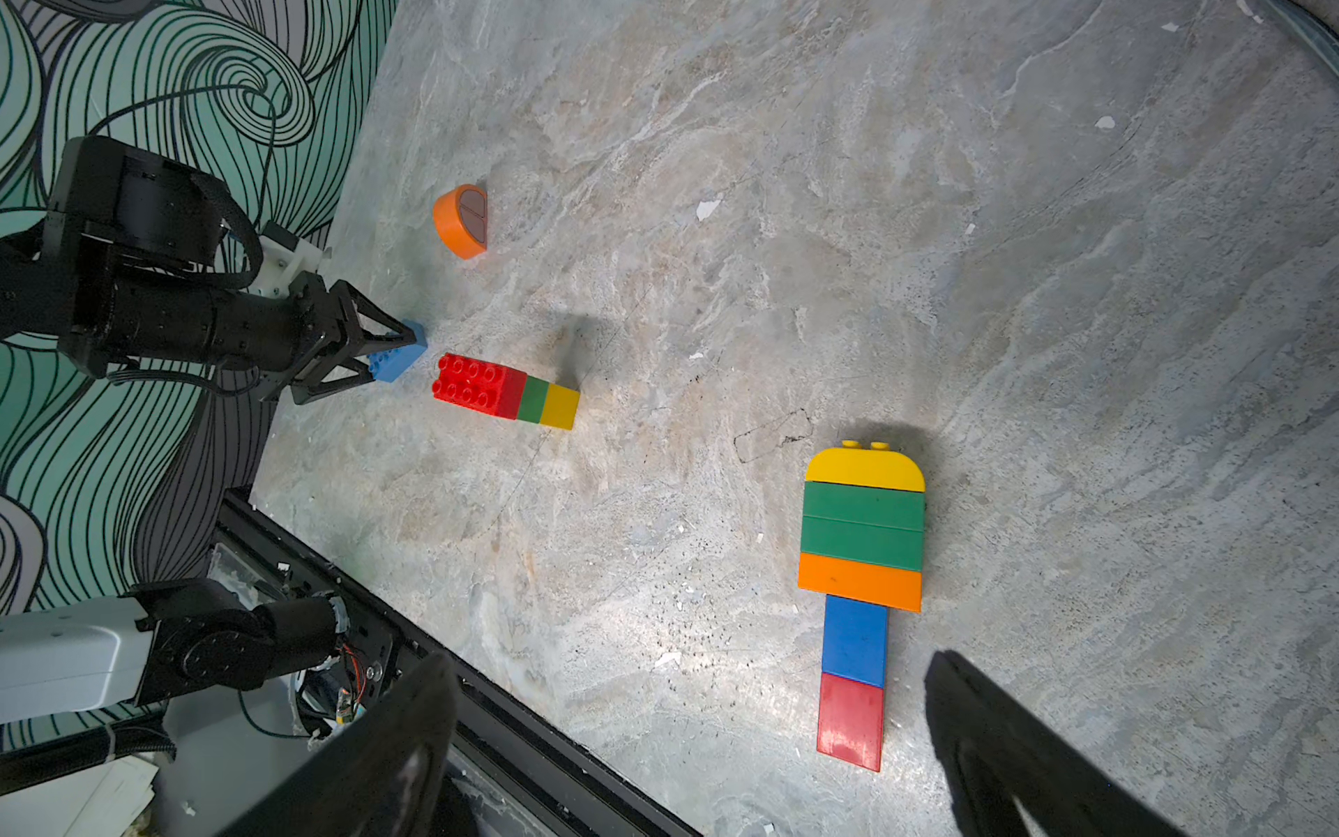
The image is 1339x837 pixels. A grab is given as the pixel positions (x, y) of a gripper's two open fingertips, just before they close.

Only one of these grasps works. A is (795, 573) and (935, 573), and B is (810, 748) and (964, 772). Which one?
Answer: A

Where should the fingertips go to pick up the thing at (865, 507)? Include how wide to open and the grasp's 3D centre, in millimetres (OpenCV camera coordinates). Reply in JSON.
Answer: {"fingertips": [[788, 575], [942, 605]], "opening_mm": 85, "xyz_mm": [106, 97, 280]}

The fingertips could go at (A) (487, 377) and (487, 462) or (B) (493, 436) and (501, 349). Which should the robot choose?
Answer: B

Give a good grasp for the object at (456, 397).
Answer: [[483, 427], [503, 354]]

